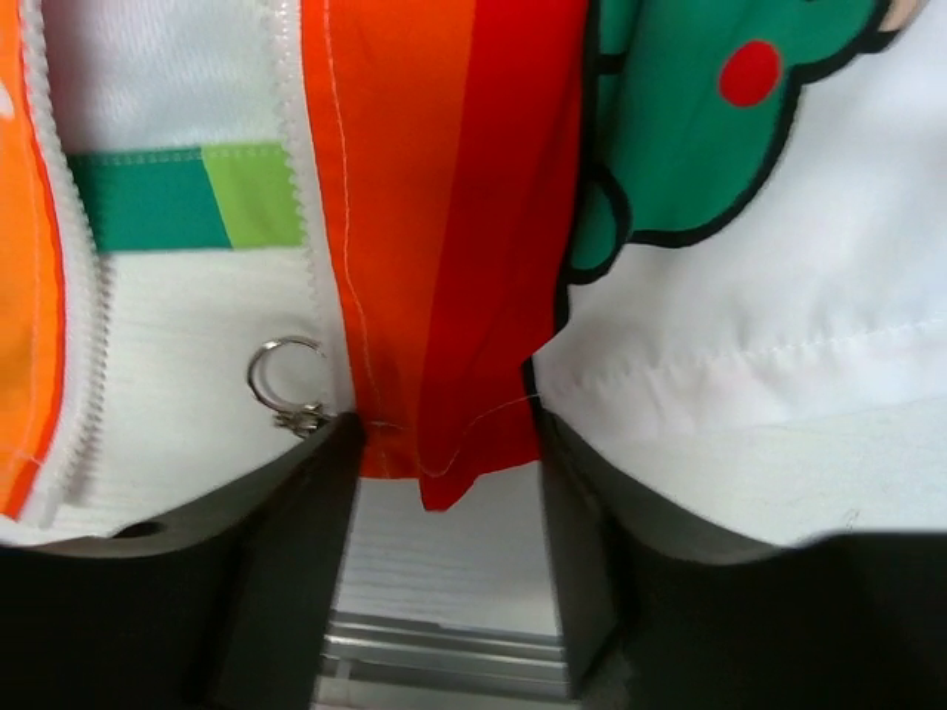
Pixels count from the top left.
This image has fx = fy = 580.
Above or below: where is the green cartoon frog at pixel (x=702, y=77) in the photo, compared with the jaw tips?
above
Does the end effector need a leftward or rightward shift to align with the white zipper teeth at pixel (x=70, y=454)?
left
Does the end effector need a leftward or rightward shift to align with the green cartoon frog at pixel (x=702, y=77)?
right
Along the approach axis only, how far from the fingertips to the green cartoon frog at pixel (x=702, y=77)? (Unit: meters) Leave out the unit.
0.027
